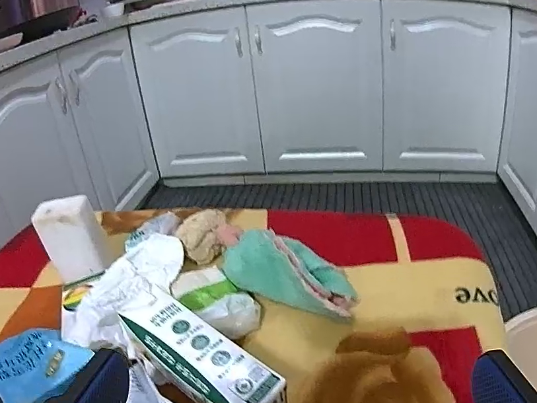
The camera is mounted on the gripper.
What does the glossy cabinet doors measure across? Reply in plain English.
Answer:
For the glossy cabinet doors, the width is 1.5 ft.
What depth would a depth sensor at the camera report for the glossy cabinet doors? Reply in plain English.
Answer:
The distance from the camera to the glossy cabinet doors is 4.5 ft.
